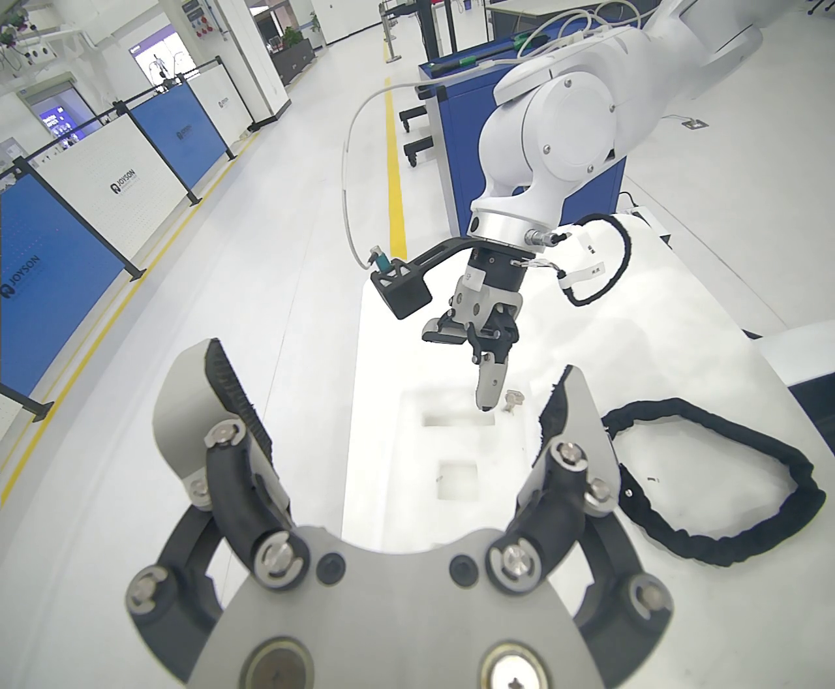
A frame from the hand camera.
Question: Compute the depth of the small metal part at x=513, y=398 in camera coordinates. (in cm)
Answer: 46.0

